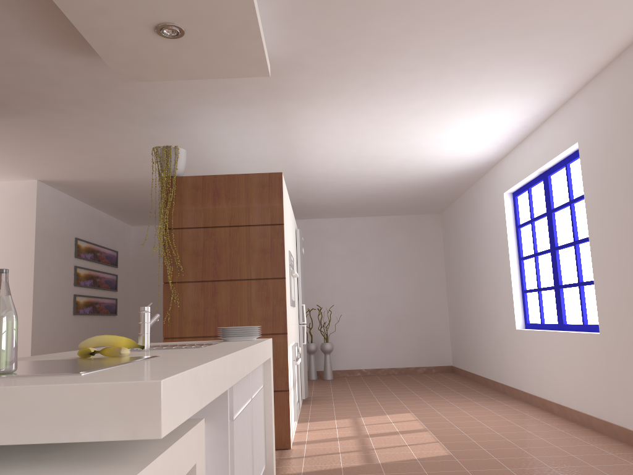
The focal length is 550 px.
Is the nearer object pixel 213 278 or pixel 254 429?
pixel 254 429

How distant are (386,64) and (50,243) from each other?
14.7 ft

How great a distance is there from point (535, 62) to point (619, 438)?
258 cm

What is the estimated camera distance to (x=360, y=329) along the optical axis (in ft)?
28.2

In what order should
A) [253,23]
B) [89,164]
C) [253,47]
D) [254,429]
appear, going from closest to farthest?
[254,429]
[253,23]
[253,47]
[89,164]

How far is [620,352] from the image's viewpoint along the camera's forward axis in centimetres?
368

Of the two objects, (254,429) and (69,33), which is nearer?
(254,429)

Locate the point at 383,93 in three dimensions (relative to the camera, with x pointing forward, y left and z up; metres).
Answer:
(3.98, -0.49, 1.05)

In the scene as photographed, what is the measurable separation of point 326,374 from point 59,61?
5950 mm

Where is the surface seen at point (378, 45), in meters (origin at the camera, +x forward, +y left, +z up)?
(3.28, -0.37, 1.15)

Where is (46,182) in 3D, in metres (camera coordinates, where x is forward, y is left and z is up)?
(6.04, 2.98, 0.60)

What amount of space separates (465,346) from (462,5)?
5.65 m

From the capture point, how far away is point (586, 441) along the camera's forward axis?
12.3 feet

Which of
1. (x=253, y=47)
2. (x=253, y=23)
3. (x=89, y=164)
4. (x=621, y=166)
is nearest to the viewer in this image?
(x=253, y=23)

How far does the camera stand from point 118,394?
96cm

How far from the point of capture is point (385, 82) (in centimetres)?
380

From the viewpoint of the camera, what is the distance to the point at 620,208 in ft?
11.8

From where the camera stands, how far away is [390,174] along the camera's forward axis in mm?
6257

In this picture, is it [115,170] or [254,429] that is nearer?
[254,429]

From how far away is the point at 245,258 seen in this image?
4037mm

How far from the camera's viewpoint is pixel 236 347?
2.14 metres

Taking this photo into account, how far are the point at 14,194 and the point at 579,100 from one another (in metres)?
5.54

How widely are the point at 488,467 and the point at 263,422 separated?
4.56 ft
